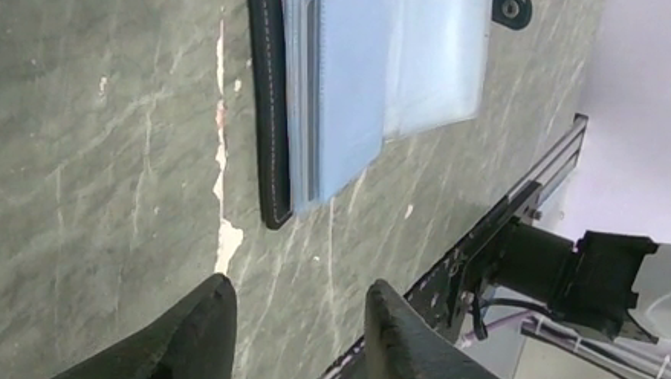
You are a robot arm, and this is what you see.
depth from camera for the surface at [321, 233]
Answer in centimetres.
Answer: 32.5
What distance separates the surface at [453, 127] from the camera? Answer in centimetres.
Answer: 43.4
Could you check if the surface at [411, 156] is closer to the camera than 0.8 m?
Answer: Yes.
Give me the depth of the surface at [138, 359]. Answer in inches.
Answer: 3.6
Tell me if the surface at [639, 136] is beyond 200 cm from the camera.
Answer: No.
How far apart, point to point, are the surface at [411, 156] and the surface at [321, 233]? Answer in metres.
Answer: 0.092
